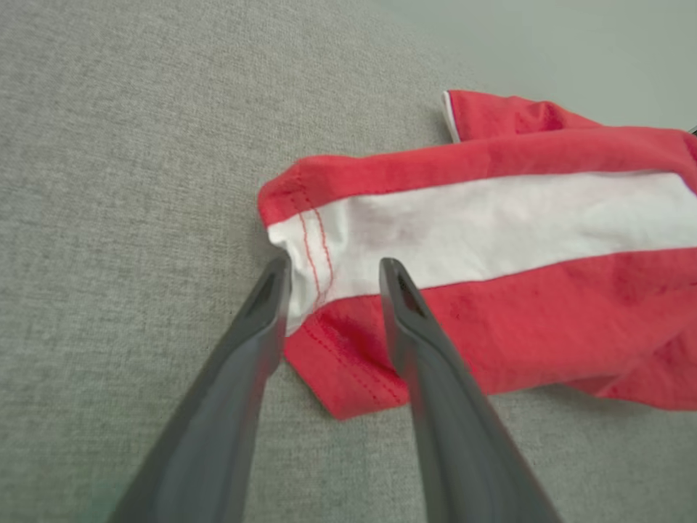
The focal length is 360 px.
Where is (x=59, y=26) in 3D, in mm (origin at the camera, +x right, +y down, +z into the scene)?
(-111, -90, 121)

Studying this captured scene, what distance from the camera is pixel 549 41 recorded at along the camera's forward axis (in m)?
0.65

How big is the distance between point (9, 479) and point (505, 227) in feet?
0.51

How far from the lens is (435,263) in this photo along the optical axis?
0.12 metres

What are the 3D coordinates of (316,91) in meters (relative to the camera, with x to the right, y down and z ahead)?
(-0.016, -0.086, 0.176)

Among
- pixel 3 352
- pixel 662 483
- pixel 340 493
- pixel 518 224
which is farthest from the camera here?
pixel 662 483

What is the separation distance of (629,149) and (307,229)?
0.13 m

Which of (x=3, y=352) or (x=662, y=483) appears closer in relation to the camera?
(x=3, y=352)

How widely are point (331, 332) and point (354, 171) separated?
0.172 ft

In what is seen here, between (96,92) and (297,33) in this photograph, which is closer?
(96,92)

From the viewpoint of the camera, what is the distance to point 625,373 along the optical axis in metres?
0.13

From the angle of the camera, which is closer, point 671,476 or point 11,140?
point 11,140

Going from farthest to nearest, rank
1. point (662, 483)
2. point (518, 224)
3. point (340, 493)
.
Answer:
point (662, 483) → point (518, 224) → point (340, 493)

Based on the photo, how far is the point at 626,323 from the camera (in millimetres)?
128

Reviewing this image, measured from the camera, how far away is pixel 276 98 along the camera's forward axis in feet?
0.52

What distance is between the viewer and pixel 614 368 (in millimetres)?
125

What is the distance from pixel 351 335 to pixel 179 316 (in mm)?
53

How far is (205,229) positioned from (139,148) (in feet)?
0.12

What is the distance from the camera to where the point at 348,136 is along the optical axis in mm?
171

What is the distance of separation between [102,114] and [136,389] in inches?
3.67

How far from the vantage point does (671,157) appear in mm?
149

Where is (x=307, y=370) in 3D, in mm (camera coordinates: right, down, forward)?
(-13, 34, 110)

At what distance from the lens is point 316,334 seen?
11.5 cm
